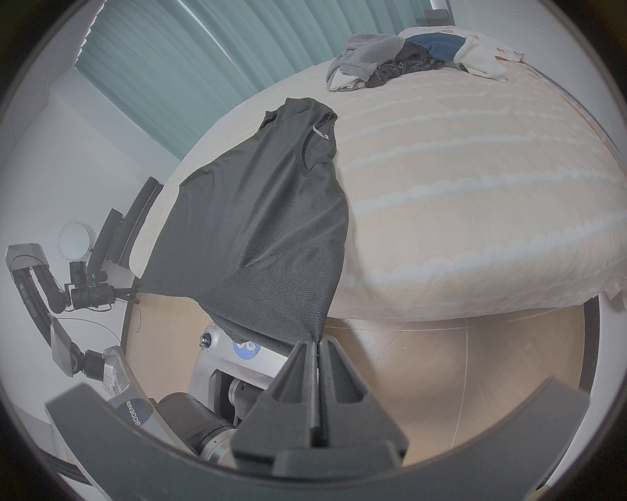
- point 324,106 observed depth: 0.30 m.
- point 397,136 depth (from camera): 0.20 m.
- farthest of point 409,169 and point 234,188: Point 234,188.
- 3D dist point 340,217 to point 324,106: 0.31 m.
- nearest pick (point 340,217, point 353,129): Point 340,217.
- point 438,235 camera range: 0.13 m.
- dist point 438,235 to point 353,129: 0.22 m.
